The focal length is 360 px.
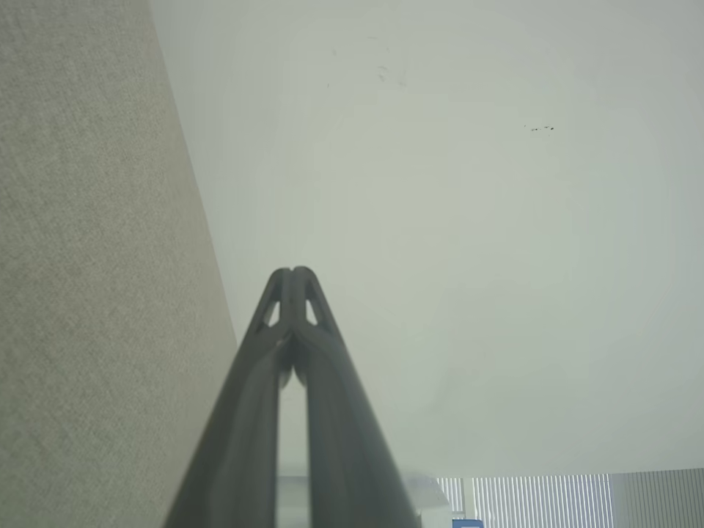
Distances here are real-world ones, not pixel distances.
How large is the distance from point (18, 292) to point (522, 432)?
1035 mm

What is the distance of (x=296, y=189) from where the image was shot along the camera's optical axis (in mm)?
617

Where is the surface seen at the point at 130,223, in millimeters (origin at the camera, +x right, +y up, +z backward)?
(-152, 28, -230)

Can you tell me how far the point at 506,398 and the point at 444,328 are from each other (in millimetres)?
261

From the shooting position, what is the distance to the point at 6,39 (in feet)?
0.430

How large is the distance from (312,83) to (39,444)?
0.521 meters

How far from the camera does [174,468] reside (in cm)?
28.7

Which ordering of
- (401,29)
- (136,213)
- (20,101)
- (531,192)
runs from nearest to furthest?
(20,101), (136,213), (401,29), (531,192)

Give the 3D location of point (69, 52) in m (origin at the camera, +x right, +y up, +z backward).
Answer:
(-0.152, 0.115, -0.169)

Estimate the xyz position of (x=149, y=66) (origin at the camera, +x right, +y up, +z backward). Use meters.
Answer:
(-0.160, 0.158, -0.260)

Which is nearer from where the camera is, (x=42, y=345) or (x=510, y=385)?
(x=42, y=345)

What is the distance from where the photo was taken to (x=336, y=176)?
61.0 cm

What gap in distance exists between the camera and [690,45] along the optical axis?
517 mm

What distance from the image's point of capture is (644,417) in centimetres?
92.6

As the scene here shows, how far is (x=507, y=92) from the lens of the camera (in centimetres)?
55.4

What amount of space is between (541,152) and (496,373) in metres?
0.468

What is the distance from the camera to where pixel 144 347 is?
0.246 meters

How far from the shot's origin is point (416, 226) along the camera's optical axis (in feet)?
2.209

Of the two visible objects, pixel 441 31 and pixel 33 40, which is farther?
pixel 441 31

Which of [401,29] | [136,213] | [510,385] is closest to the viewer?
[136,213]

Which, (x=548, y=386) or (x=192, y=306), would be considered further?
(x=548, y=386)

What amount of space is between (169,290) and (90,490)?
0.147 m

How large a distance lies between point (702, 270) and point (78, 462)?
961mm
